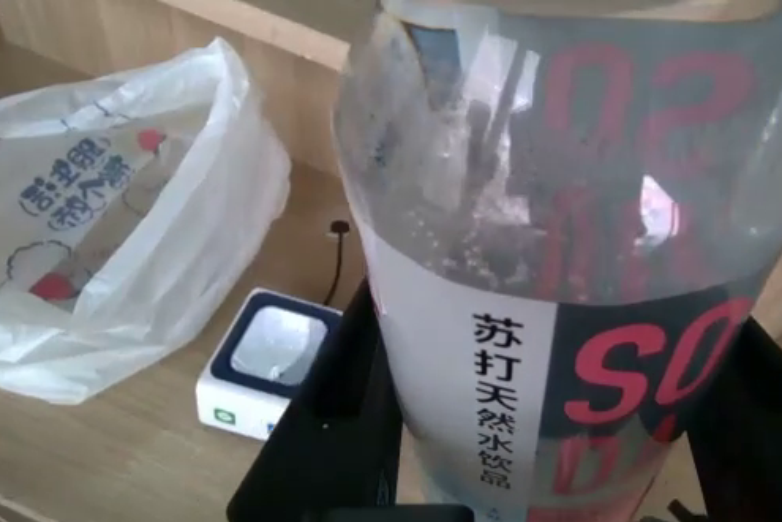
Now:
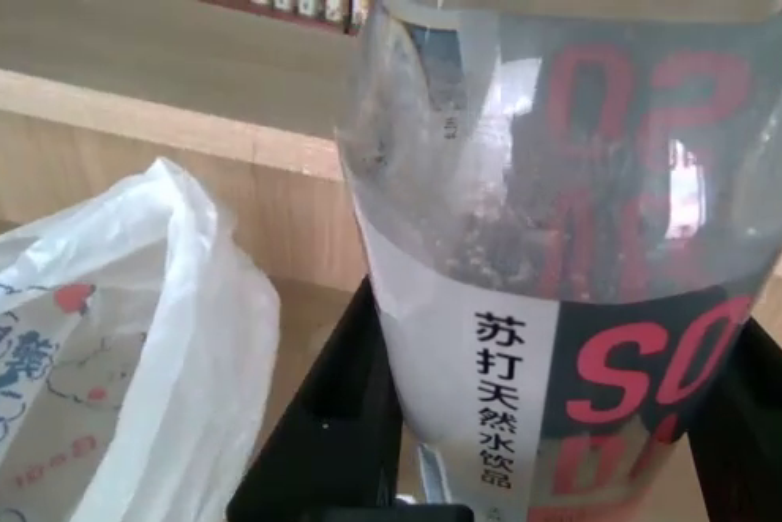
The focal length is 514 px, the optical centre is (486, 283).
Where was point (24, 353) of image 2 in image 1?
[111, 169]
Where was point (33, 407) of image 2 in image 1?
[111, 207]
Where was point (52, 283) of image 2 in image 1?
[133, 116]
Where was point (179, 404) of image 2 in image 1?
[199, 216]
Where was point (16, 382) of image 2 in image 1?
[102, 186]
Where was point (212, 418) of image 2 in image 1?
[224, 239]
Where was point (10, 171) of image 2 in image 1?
[125, 44]
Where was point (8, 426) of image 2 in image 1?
[93, 214]
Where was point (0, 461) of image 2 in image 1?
[84, 235]
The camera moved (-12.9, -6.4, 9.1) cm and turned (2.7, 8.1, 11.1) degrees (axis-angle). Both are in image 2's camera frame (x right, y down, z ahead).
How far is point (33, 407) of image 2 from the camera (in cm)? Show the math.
Match in image 1: (111, 207)
Lens distortion: small
With the camera's turn undone = (111, 207) rotated by (-2.7, -8.1, -11.1) degrees = (-19, 314)
Parallax in y = 314 - 407 = -93 px
Pixels from centre = 314 - 283 = 31 px
Depth = (focal length * move down - pixels from centre * move ahead) / parallax = (514 * (-6.4) - 31 * 9.1) / (-93) = (-3289.6 - 282.1) / (-93) = -3571.7 / (-93) = 38.4 cm
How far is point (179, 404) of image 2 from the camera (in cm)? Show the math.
Match in image 1: (199, 216)
Lens distortion: small
With the camera's turn undone = (199, 216) rotated by (-2.7, -8.1, -11.1) degrees = (90, 304)
Parallax in y = 304 - 404 = -100 px
Pixels from centre = 304 - 283 = 21 px
Depth = (focal length * move down - pixels from centre * move ahead) / parallax = (514 * (-6.4) - 21 * 9.1) / (-100) = (-3289.6 - 191.1) / (-100) = -3480.7 / (-100) = 34.8 cm
